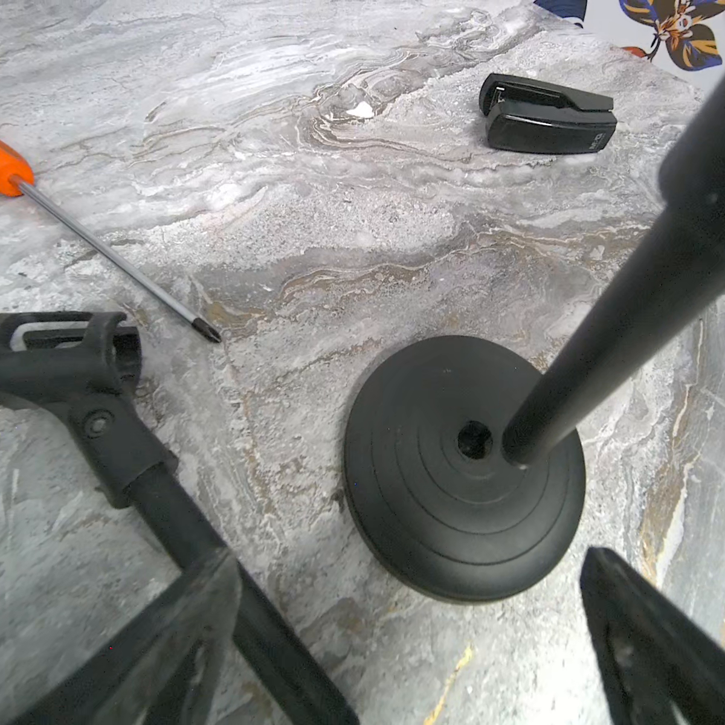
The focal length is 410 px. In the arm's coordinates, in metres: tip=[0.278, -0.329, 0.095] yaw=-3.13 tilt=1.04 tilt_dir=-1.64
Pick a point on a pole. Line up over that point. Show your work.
Pole: at (614, 333)
Where the gripper would land: (385, 591)
Offset right in the image: about 0.033 m
Offset up in the image: about 0.036 m
Image right, in the arm's axes = (cos(yaw), sin(yaw)) = (cos(-3.13), sin(-3.13)) = (-1.000, -0.012)
Image up, in the arm's axes = (-sin(yaw), cos(yaw)) = (0.012, -1.000)
Move = offset right * image right + offset up * image up = 0.033 * (-1.000, -0.012) + 0.036 * (0.012, -1.000) = (-0.033, -0.036) m
Goal = tip + move = (0.278, -0.329) + (-0.033, -0.036) = (0.245, -0.365) m
Distance to move = sqrt((-0.033)^2 + (-0.036)^2) = 0.049 m
Already lined up (within 0.02 m)? 0.049 >= 0.02, so no
